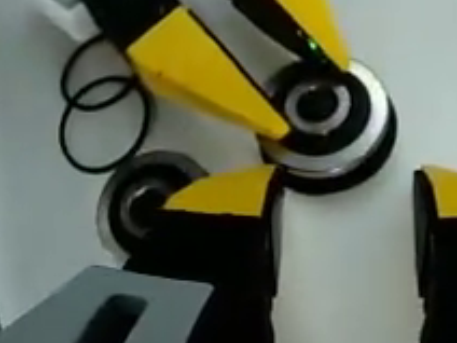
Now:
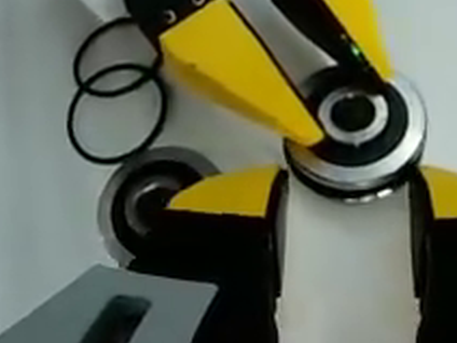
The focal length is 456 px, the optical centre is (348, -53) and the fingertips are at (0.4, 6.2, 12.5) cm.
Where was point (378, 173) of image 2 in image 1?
[346, 158]
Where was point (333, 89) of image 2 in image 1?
[296, 83]
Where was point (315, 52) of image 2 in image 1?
[279, 50]
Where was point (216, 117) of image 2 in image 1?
[196, 120]
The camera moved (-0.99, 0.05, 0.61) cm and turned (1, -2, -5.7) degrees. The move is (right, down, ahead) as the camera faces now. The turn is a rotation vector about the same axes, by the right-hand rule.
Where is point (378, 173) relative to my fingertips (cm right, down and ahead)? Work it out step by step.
In image 1: (346, 158)
Lens distortion: too large to triangulate
Estimated depth ≈ 11.2 cm
Right of the camera ≈ 0.8 cm
Down from the camera ≈ 6.1 cm
Offset = (right, down, depth) − fingertips = (0.8, 6.1, 11.2) − (0.4, 6.2, 12.5) = (0.4, -0.1, -1.3) cm
Between the fingers? yes
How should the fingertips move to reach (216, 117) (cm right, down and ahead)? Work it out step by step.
In image 1: (196, 120)
Lens distortion: too large to triangulate
Estimated depth ≈ 14.7 cm
Right of the camera ≈ -4.6 cm
Down from the camera ≈ 5.9 cm
Offset = (right, down, depth) − fingertips = (-4.6, 5.9, 14.7) − (0.4, 6.2, 12.5) = (-5.0, -0.3, 2.2) cm
Between the fingers? no
